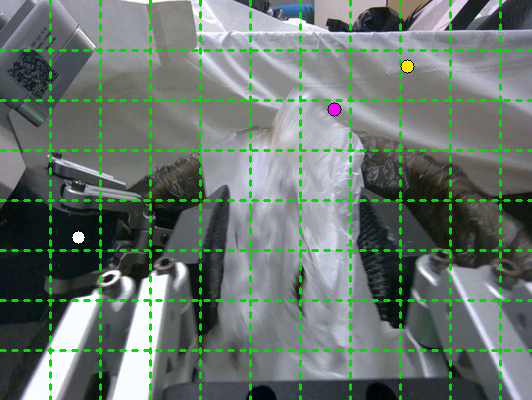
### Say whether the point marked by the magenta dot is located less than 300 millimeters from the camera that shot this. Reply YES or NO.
NO

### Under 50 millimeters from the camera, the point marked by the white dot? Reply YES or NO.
NO

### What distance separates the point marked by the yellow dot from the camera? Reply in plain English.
It's roughly 404 millimeters from the lens.

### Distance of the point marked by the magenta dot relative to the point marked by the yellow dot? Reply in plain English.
I get 121 millimeters.

